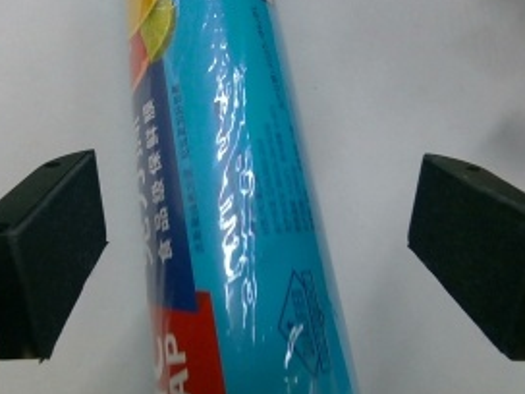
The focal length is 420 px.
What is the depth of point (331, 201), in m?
0.175
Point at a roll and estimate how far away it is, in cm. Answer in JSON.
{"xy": [236, 196], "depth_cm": 11.5}
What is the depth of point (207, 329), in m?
0.107
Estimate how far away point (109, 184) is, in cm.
17.4
